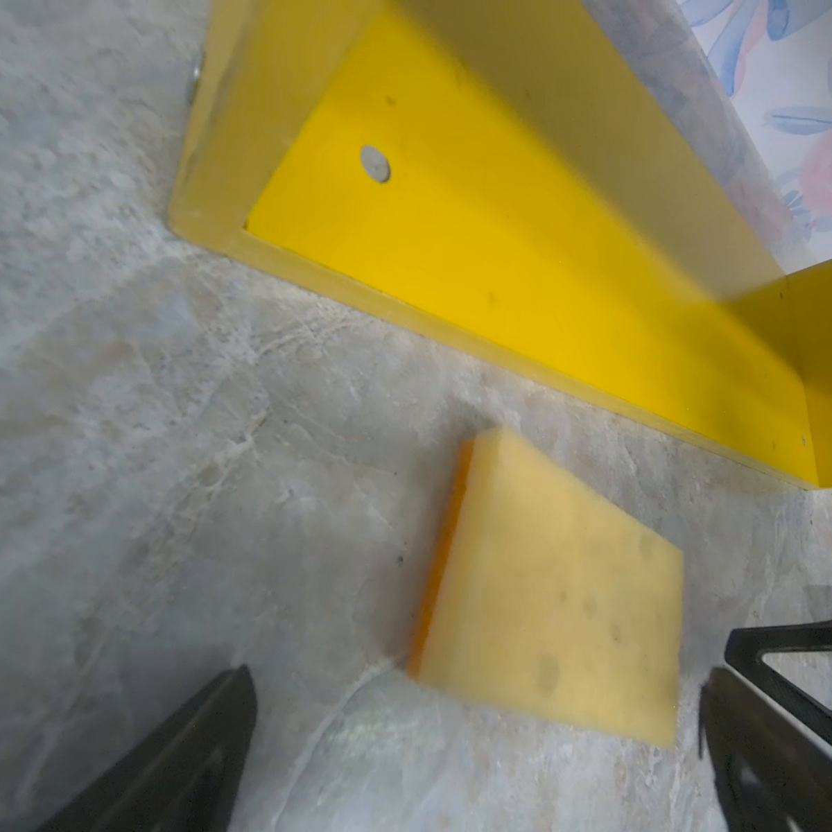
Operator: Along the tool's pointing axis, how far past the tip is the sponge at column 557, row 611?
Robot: 0.041 m
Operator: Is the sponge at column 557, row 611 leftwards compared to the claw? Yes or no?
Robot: no
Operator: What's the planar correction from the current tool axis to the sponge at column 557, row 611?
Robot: right by 0.026 m / down by 0.022 m
